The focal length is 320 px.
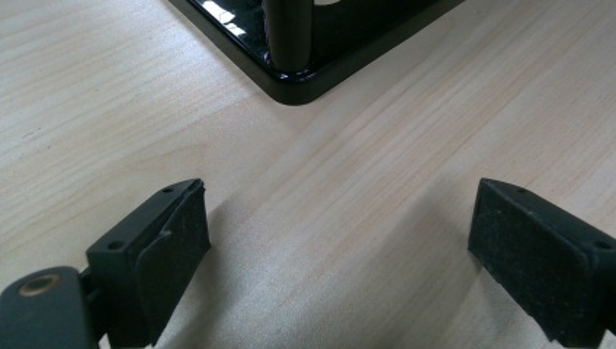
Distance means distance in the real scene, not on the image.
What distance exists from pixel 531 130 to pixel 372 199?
0.237ft

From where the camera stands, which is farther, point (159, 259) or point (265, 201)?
point (265, 201)

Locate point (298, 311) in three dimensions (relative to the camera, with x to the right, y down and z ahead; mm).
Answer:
(-3, 41, 93)

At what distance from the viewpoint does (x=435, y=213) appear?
10.7 centimetres

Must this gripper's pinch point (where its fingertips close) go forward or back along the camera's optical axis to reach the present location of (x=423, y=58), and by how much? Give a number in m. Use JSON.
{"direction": "forward", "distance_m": 0.028}

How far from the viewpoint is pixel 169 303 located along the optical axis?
71 millimetres

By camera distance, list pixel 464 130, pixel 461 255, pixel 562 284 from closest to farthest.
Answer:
pixel 562 284, pixel 461 255, pixel 464 130

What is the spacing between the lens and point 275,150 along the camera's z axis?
0.118 m

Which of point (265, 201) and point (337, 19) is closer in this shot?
point (265, 201)

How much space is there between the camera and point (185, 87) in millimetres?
132

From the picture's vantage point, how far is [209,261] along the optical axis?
0.329 ft

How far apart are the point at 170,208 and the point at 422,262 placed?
0.248 ft

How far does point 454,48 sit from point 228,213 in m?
0.124

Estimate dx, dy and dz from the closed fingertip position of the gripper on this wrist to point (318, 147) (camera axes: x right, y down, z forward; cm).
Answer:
(-0.6, -1.8, 0.5)

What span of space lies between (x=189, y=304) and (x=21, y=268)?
56 millimetres

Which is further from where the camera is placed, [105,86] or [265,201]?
[105,86]

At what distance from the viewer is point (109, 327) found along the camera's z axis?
62mm

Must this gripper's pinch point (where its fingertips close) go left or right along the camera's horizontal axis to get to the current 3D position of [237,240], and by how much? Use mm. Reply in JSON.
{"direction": "left", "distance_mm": 33}

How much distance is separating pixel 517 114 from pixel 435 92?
34 millimetres

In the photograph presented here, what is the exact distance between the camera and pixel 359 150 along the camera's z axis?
11.9 centimetres

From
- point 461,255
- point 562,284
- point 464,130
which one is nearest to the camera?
point 562,284

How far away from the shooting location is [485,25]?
0.501 ft

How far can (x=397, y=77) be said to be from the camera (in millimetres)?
136

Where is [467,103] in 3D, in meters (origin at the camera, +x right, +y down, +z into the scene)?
(0.065, -0.029, 0.129)

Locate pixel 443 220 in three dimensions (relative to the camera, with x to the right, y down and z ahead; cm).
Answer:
(4.6, 1.5, 10.6)

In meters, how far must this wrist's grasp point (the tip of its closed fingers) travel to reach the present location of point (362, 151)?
0.020
